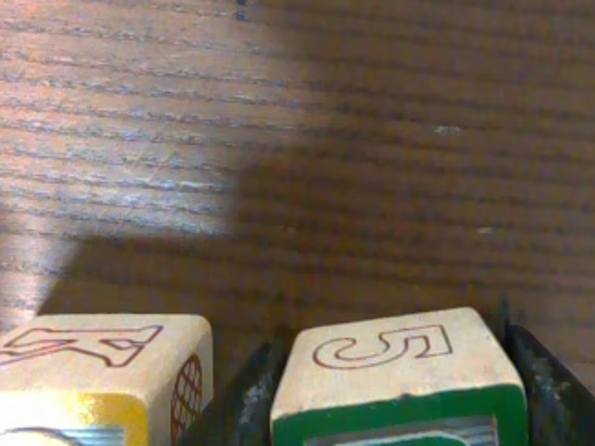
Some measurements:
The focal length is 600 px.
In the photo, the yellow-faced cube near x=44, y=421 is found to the left of the gripper.
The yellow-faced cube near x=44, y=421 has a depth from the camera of 6.8 centimeters.
